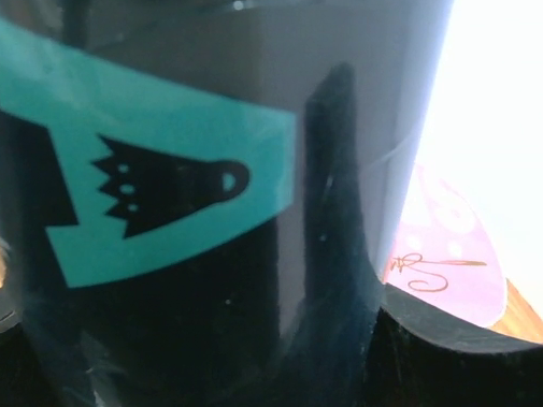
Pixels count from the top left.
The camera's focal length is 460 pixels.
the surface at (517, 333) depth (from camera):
637 mm
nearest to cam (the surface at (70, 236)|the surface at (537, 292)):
the surface at (70, 236)
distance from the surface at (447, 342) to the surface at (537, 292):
725 mm
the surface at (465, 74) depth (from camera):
638 mm
